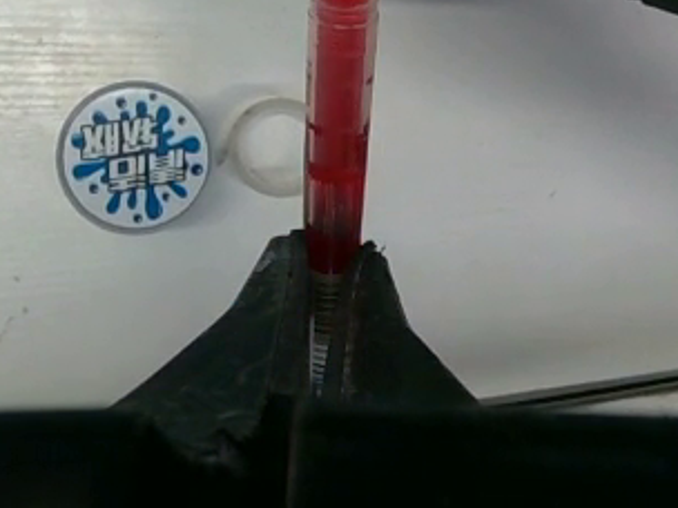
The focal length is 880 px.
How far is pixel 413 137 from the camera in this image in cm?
46.0

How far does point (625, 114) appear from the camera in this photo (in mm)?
489

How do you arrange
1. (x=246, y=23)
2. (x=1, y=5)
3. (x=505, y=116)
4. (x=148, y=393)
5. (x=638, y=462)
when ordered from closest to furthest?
(x=638, y=462)
(x=148, y=393)
(x=1, y=5)
(x=246, y=23)
(x=505, y=116)

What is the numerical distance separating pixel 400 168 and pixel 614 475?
43.2 centimetres

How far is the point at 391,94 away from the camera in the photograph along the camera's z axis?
0.454 meters

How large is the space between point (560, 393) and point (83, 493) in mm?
490

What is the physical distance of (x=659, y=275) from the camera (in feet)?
1.667

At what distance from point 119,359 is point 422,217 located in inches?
6.70

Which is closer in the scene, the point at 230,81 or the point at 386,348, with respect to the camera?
the point at 386,348

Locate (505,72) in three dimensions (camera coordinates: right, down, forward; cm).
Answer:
(9.1, -9.9, 46.8)

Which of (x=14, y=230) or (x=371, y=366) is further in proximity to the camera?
(x=14, y=230)

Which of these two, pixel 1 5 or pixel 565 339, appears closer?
pixel 1 5

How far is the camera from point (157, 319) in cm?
44.1

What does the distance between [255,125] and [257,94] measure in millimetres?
16

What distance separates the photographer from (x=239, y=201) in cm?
44.3

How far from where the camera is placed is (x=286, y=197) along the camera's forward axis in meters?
0.447

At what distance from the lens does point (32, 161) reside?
416mm

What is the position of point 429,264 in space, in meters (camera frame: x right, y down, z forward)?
(0.049, 0.005, 0.472)

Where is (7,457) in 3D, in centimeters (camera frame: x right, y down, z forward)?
(-1.2, 0.8, 3.4)

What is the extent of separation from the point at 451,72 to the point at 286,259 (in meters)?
0.348

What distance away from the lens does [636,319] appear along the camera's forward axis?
0.508m

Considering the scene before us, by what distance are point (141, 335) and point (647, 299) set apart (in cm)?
28.5

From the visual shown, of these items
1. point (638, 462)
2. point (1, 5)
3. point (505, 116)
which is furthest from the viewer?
point (505, 116)
